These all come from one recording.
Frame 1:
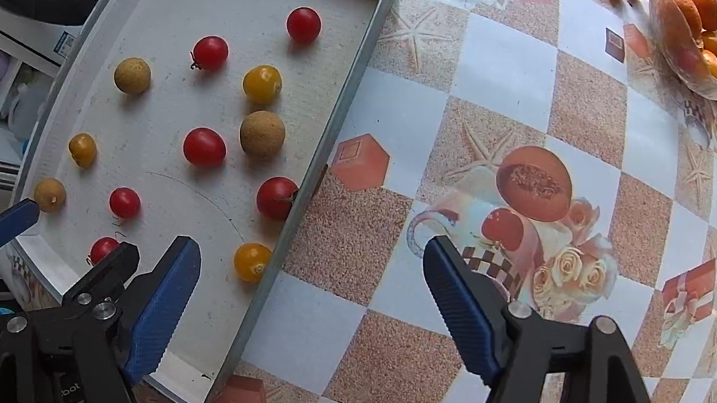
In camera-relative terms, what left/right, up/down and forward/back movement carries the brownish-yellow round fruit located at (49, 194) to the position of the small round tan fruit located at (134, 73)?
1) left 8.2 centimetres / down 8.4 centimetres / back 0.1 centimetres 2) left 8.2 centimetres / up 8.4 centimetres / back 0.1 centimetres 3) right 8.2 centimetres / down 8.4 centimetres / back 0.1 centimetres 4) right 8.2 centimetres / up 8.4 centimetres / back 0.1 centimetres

4) right 8.2 centimetres / up 8.4 centimetres / back 0.1 centimetres

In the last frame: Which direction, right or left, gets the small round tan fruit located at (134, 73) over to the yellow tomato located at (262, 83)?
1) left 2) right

2) right

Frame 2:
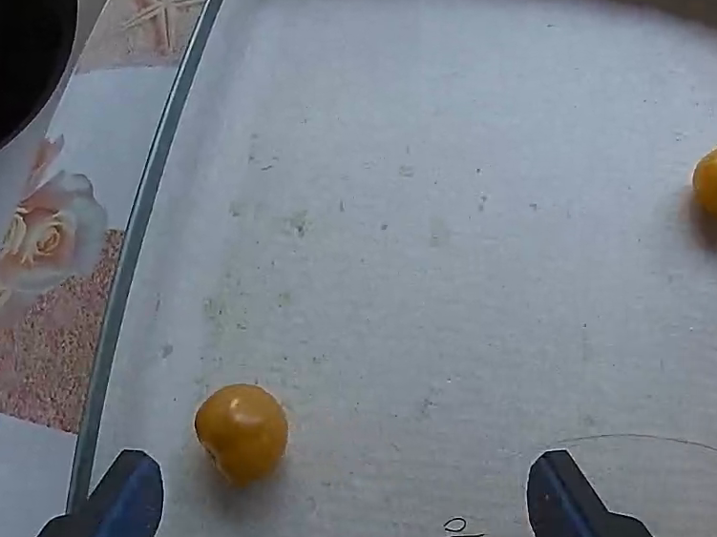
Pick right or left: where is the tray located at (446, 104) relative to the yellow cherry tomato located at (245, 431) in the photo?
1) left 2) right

2) right

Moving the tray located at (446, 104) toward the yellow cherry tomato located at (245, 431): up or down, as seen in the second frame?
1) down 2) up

1) down

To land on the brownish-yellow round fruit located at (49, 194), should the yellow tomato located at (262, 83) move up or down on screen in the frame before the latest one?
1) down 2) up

1) down

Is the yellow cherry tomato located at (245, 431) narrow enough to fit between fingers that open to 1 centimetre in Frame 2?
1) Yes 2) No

2) No

